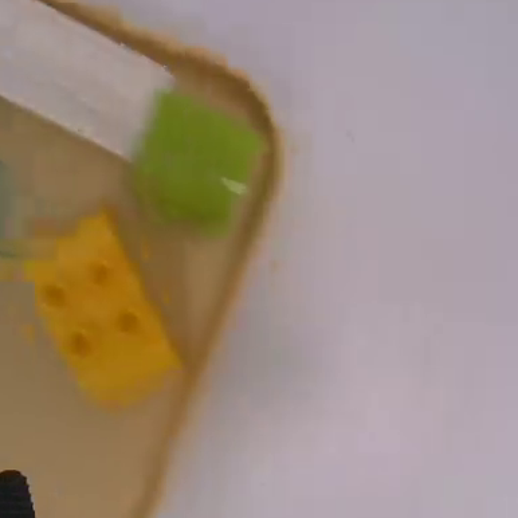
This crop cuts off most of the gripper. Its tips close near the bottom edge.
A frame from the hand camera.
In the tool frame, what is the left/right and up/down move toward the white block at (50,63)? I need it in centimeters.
left 7.5 cm, up 7.0 cm
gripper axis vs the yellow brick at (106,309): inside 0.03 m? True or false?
false
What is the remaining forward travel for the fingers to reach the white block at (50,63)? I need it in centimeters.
11.3 cm
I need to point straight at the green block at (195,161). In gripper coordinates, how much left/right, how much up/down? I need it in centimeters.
left 2.7 cm, up 4.3 cm
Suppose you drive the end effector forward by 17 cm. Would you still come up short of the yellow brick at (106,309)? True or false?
false
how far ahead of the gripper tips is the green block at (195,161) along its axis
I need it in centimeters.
9.2 cm
